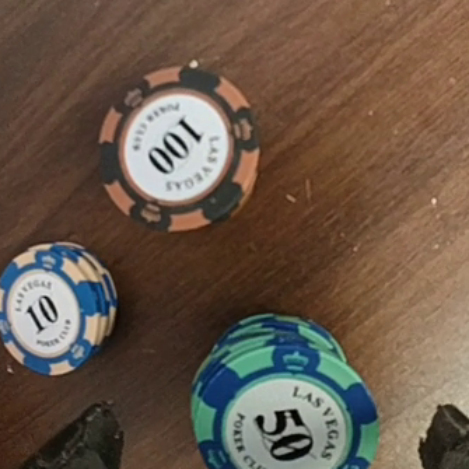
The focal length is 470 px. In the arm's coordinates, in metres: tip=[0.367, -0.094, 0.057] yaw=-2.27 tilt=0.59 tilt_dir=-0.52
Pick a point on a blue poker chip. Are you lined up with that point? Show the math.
Blue poker chip: at (46, 301)
Spot straight below the gripper: (271, 435)
Gap right in the picture ≈ -0.073 m
Gap up in the picture ≈ 0.025 m
Picture right, in the arm's axes = (cos(yaw), sin(yaw)) = (cos(-2.27), sin(-2.27)) = (-0.644, -0.765)
Picture up, in the arm's axes = (-sin(yaw), cos(yaw)) = (0.765, -0.644)
Move = gap right · picture right + gap up · picture up = -0.073 · (-0.644, -0.765) + 0.025 · (0.765, -0.644) = (0.066, 0.040) m
Target = tip + move = (0.367, -0.094) + (0.066, 0.040) = (0.433, -0.054) m
Distance to move = √(0.066² + 0.040²) = 0.077 m
Lined up (within 0.02 m)? 0.077 ≥ 0.02, so no
